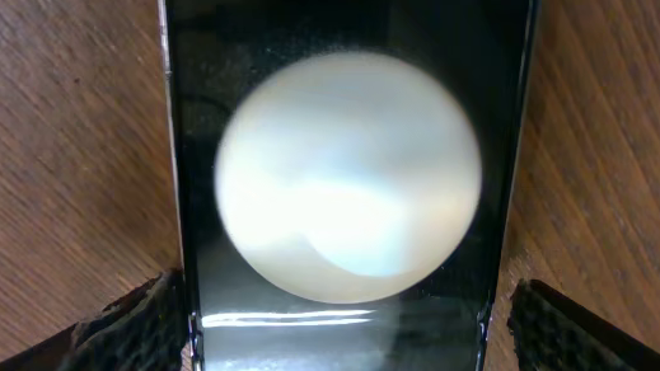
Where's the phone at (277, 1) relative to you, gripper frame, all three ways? The fingertips need to go 1.5 centimetres to the left, 6.3 centimetres up and 1.4 centimetres forward.
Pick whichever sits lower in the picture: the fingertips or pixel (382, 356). In the picture, pixel (382, 356) appears lower than the fingertips.
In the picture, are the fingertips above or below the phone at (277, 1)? In the picture, the fingertips are below the phone at (277, 1).
